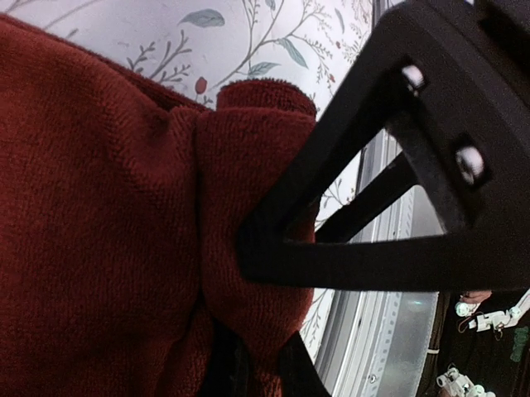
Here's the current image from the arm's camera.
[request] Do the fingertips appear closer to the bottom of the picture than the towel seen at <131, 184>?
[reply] yes
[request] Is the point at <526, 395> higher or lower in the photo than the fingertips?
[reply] lower
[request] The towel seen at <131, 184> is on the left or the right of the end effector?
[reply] left
